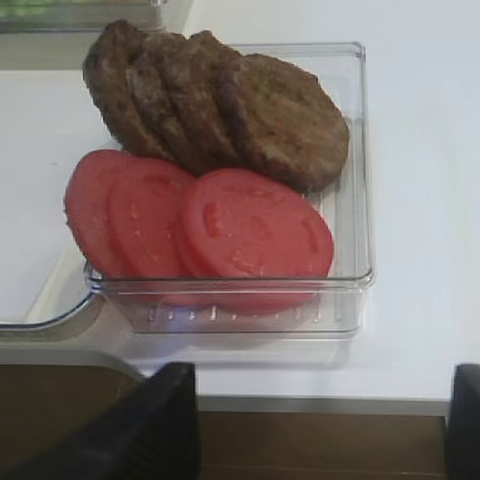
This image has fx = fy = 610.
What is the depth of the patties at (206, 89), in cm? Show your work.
Real size ≈ 7.8 cm
Edges: (190, 38), (232, 165)
Size in the image = √((232 - 190)² + (165 - 38)²) = 134 px
Distance from the camera = focal length × real size / size in the image = 610 × 7.8 / 134 = 35.5 cm
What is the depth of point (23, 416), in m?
1.232
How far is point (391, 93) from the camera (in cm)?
43.6
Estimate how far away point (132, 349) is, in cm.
31.3
